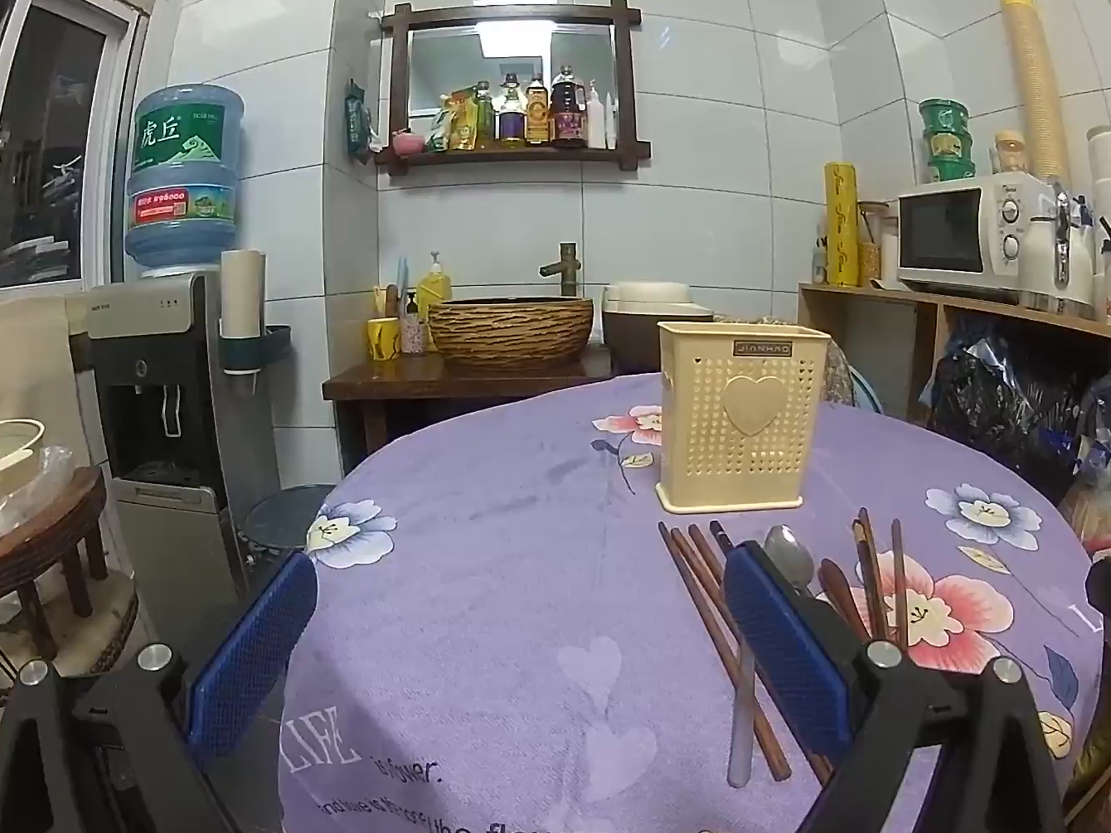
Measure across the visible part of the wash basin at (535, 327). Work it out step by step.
True size ≈ 13.7 cm
Edges: (510, 298), (512, 365)
Size in the image = √((512 - 510)² + (365 - 298)²) = 67 px
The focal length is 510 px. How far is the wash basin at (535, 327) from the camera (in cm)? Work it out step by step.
Depth = focal length · true size / size in the image = 510 · 13.7 / 67 = 104.3 cm
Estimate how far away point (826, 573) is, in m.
0.28
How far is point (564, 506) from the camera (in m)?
0.43
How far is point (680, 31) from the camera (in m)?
1.21
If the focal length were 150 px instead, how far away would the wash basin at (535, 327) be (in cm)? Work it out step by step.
Depth = focal length · true size / size in the image = 150 · 13.7 / 67 = 30.7 cm
